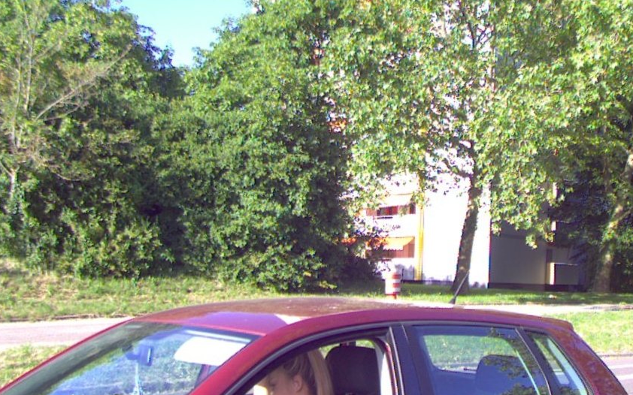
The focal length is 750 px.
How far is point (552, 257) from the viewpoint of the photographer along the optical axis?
5178 cm

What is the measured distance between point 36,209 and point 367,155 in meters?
9.21

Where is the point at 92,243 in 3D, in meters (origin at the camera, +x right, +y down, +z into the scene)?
(-6.06, 1.23, 20.31)

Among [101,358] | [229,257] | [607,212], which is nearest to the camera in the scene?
[101,358]

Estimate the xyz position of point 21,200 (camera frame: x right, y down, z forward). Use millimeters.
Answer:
(-7614, 109, 19492)

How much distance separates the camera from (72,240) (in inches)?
790

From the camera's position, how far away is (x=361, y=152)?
23030mm

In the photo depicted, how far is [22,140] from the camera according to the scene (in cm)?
1952

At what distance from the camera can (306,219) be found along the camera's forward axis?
23.7m

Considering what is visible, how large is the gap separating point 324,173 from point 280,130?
6.23ft

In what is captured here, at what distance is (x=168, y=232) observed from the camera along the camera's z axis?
74.1 ft

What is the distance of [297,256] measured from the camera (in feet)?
73.8

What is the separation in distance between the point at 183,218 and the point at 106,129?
3299 millimetres

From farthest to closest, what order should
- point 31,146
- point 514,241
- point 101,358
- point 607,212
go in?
point 514,241 > point 607,212 > point 31,146 > point 101,358

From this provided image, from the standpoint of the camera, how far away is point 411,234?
159ft

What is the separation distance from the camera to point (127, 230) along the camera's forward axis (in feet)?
66.8

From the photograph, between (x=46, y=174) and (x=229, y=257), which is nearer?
(x=46, y=174)

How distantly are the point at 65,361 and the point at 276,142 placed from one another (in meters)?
20.5

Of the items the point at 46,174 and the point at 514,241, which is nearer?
the point at 46,174

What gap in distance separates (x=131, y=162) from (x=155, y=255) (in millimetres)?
2576

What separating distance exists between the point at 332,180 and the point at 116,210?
6847mm

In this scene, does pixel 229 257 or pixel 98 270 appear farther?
pixel 229 257

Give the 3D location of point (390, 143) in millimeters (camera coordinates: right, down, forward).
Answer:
(2117, -1459, 21720)
